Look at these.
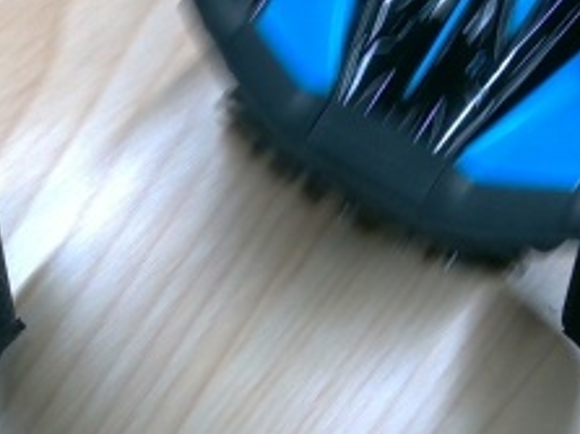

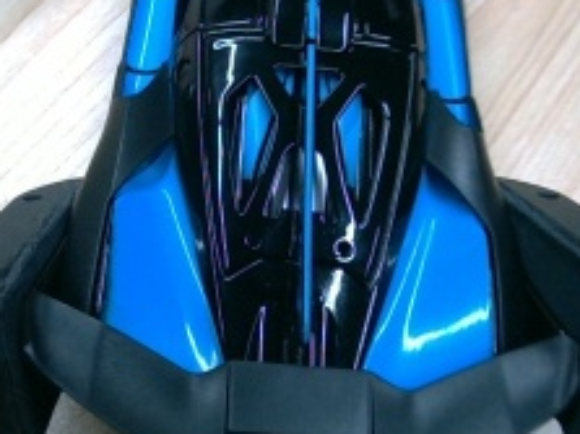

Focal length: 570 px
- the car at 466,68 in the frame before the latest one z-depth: 8.0 centimetres
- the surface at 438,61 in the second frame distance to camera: 9.8 centimetres
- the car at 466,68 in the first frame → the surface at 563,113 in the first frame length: 1.4 centimetres
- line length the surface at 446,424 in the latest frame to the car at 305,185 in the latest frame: 3.6 centimetres
